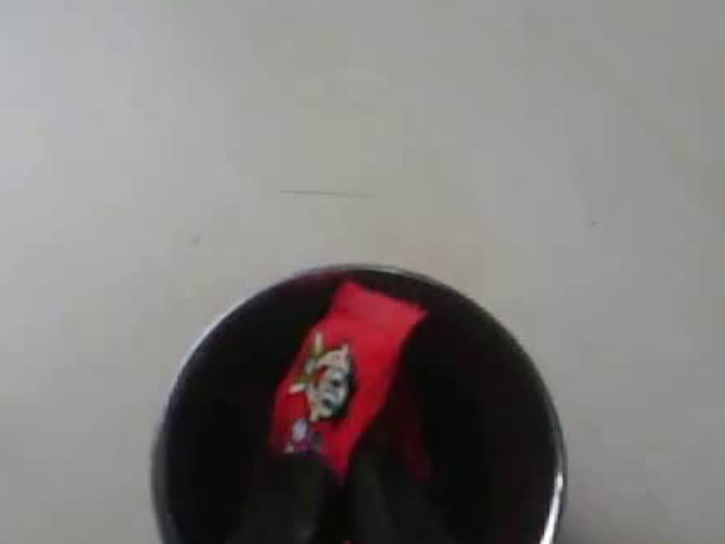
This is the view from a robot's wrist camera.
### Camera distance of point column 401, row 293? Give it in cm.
14.7

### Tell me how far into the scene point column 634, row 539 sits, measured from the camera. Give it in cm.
21.2

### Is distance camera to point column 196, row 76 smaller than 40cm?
Yes.

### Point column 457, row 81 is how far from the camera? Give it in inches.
9.7

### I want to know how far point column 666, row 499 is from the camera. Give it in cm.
21.7

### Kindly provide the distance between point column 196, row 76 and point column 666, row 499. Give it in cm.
17.1

